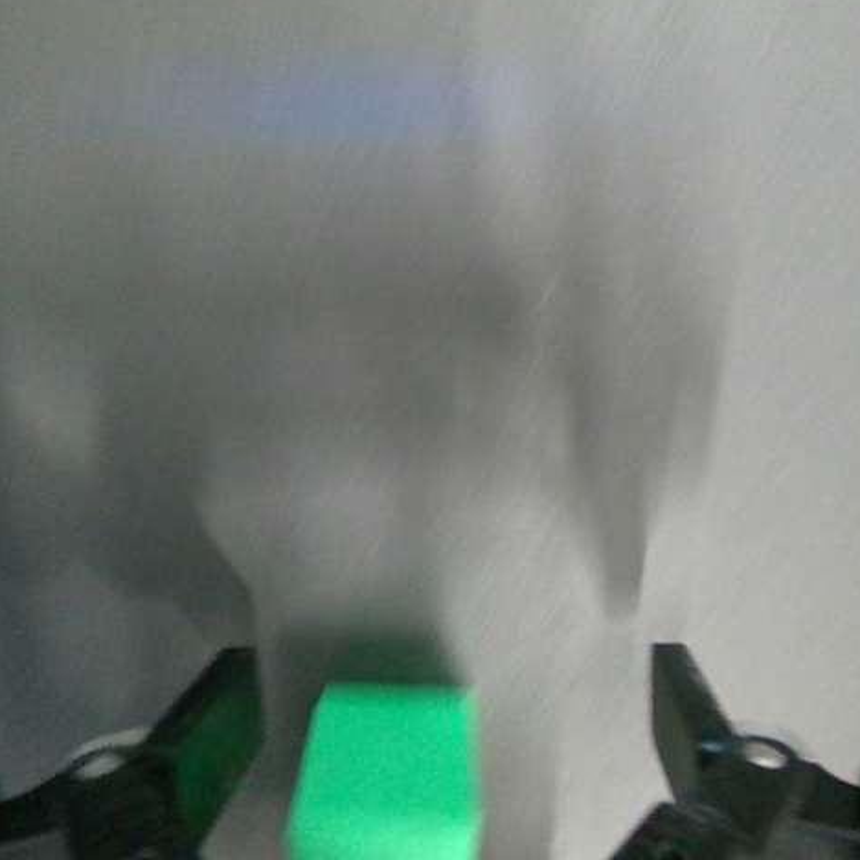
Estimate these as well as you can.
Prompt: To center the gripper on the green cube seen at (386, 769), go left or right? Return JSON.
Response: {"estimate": "left"}

